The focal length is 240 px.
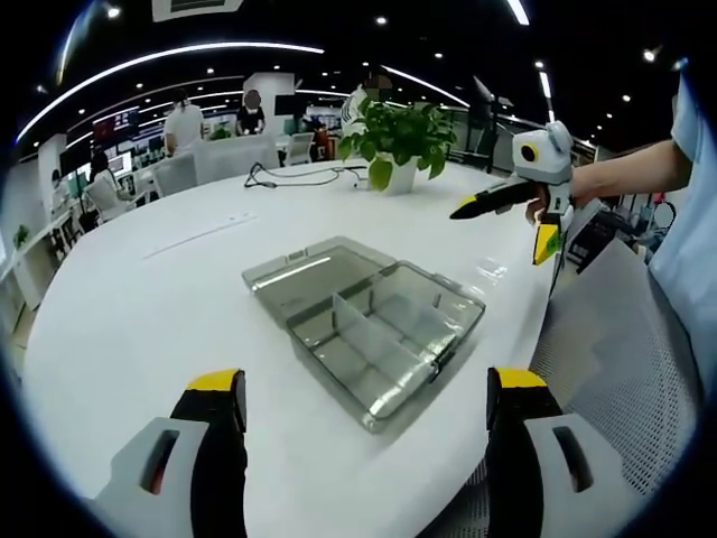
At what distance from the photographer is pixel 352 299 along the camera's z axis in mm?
243

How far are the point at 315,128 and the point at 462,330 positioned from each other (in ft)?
14.505

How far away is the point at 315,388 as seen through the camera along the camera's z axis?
0.601 ft

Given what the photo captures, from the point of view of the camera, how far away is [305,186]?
2.385 feet

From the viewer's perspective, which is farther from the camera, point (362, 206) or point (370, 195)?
point (370, 195)

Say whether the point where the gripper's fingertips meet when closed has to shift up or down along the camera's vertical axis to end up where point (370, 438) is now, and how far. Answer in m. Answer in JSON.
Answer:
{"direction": "down", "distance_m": 0.073}

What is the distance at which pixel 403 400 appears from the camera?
13.5 cm

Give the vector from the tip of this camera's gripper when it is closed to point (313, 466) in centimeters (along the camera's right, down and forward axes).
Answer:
(-4.1, 8.6, 0.8)

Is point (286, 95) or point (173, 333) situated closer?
point (173, 333)

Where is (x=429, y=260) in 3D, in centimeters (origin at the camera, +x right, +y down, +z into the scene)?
(10.7, -1.2, 37.7)

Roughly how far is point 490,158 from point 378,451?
2.259 metres

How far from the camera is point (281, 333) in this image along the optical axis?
0.760 ft

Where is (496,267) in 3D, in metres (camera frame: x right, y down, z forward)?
(0.236, -0.001, 0.374)

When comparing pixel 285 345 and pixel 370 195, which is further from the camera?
pixel 370 195

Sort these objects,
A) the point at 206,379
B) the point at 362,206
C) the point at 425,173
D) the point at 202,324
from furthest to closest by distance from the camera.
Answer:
the point at 425,173, the point at 362,206, the point at 202,324, the point at 206,379

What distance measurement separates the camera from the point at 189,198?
649mm

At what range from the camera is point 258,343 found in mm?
217

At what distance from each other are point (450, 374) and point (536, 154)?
0.884 feet

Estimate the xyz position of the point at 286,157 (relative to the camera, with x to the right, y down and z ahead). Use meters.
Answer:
(-0.980, -1.383, 2.627)

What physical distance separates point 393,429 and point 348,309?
110 millimetres

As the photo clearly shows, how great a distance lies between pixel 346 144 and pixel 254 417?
671mm

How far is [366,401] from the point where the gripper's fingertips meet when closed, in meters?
0.032

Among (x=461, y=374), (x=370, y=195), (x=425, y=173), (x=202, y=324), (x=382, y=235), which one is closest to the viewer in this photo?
(x=461, y=374)

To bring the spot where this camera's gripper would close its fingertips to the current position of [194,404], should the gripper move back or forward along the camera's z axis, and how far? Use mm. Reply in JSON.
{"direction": "back", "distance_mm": 52}

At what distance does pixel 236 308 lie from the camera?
25.4 cm

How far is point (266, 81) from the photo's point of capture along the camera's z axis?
3633 millimetres

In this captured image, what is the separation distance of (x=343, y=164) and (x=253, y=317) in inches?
42.11
